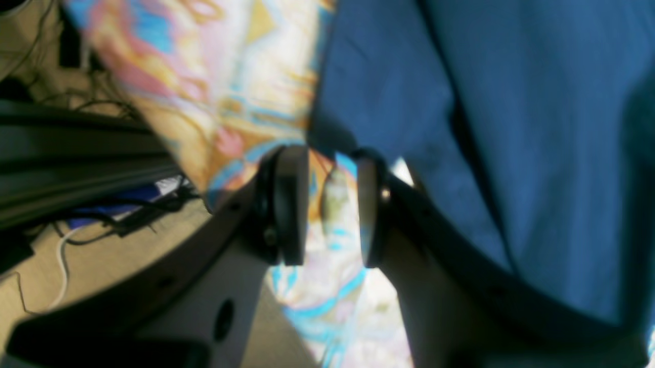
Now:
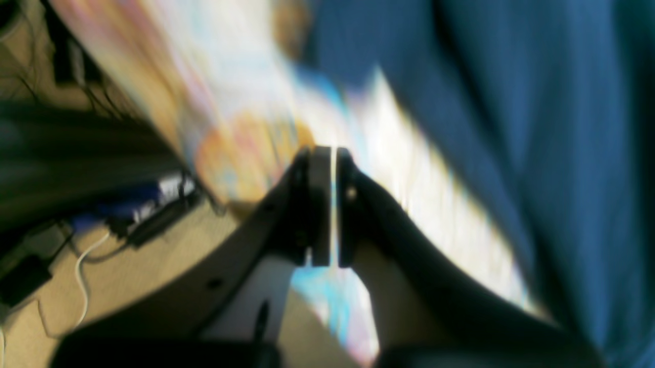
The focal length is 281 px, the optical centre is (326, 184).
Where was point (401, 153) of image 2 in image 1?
hidden
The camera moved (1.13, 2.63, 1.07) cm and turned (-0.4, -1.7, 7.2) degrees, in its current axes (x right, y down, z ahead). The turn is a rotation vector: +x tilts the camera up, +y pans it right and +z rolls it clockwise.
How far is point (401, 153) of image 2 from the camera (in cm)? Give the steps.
In image 1: hidden, so can't triangulate
Depth: about 13.7 cm
